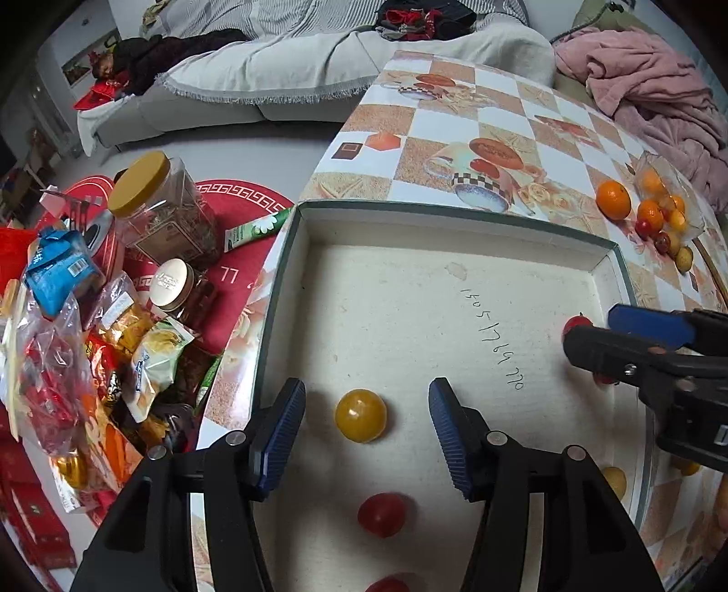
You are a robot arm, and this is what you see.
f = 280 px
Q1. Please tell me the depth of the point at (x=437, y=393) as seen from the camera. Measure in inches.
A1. Approximately 4.3in.

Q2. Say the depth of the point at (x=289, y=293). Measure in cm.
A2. Around 13.8cm.

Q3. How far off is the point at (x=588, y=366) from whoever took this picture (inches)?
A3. I'd say 3.6in.

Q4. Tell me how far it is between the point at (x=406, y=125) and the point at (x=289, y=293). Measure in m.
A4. Somewhere around 0.203m.

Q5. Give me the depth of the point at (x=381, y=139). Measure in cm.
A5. Approximately 21.3cm.

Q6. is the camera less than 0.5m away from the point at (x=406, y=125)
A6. Yes

